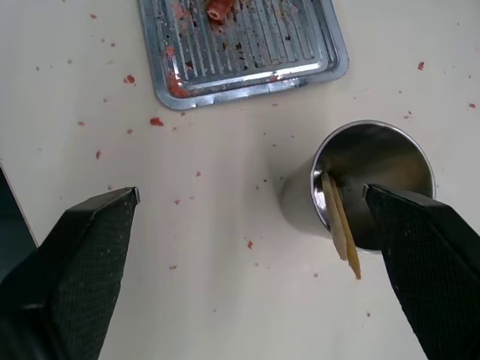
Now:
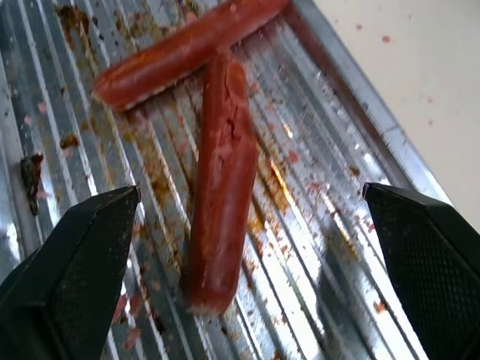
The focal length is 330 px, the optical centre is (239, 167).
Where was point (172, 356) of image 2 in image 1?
[192, 42]
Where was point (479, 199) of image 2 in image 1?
[348, 14]
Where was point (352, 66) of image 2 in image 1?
out of view
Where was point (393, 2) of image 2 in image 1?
out of view
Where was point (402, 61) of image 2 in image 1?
out of view
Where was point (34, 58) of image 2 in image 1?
out of view
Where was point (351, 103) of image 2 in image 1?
out of view
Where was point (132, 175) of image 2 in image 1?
out of view
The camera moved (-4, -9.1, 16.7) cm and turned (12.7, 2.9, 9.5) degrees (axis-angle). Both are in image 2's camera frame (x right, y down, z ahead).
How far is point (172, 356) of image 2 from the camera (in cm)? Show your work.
Same point in image 1: (192, 42)
Lens distortion: small
Corrected for the turn = (192, 42) rotated by (-12.7, -2.9, -9.5) degrees = (165, 129)
Shift in y = 129 - 356 = -227 px
Pixels from centre = 129 - 167 = -38 px
Depth = (focal length * move down - pixels from centre * move ahead) / shift = (330 * (-9.1) - (-38) * 16.7) / (-227) = (-3003 - (-634.6)) / (-227) = -2368.4 / (-227) = 10.4 cm
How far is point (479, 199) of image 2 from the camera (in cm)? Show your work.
Same point in image 1: (348, 14)
Lens distortion: small
Corrected for the turn = (348, 14) rotated by (-12.7, -2.9, -9.5) degrees = (304, 84)
Shift in x = 304 - 479 = -175 px
Pixels from centre = 304 - 239 = 65 px
Depth = (focal length * move right - pixels from centre * move ahead) / shift = (330 * (-4) - 65 * 16.7) / (-175) = (-1320 - 1085.5) / (-175) = -2405.5 / (-175) = 13.7 cm
